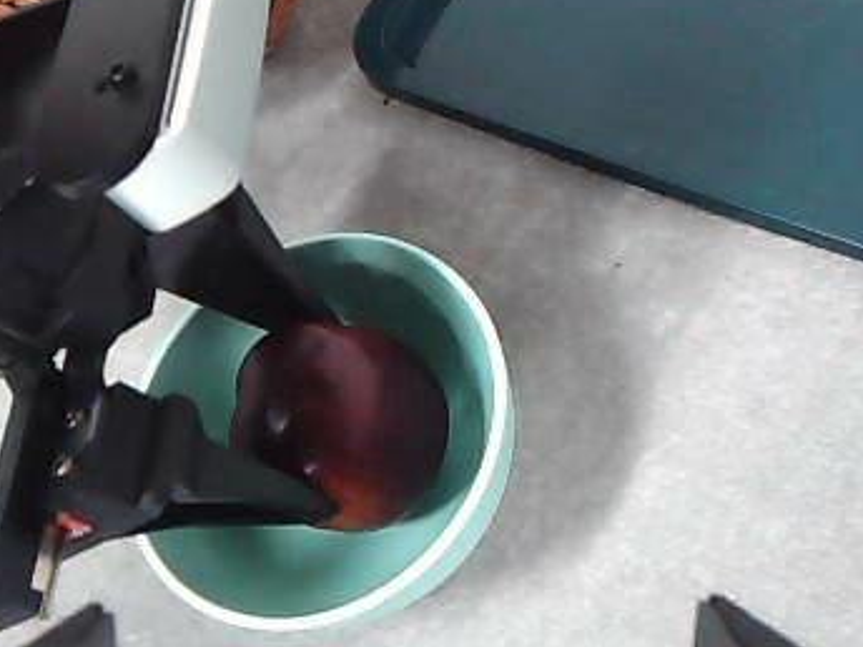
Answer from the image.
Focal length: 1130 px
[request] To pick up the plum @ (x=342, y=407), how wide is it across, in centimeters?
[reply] 6.4 cm
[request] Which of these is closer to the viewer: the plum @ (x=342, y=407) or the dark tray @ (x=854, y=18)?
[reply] the plum
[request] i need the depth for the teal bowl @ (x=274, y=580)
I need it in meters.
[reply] 0.329 m
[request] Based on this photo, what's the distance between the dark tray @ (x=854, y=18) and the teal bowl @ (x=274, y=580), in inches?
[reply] 10.0 in
